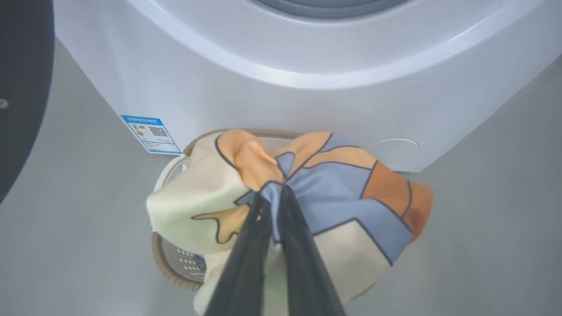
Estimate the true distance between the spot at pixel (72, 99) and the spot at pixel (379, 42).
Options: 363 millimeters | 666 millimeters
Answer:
666 millimeters
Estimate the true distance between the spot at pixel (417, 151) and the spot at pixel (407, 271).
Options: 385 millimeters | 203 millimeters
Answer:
203 millimeters
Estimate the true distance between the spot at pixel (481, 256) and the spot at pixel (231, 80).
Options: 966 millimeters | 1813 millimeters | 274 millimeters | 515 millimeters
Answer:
515 millimeters
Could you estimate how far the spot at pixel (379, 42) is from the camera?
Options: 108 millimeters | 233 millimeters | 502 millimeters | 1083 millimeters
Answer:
233 millimeters
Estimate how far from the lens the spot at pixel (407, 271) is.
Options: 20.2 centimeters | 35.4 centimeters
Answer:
35.4 centimeters
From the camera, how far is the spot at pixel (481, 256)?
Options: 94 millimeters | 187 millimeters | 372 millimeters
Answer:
372 millimeters
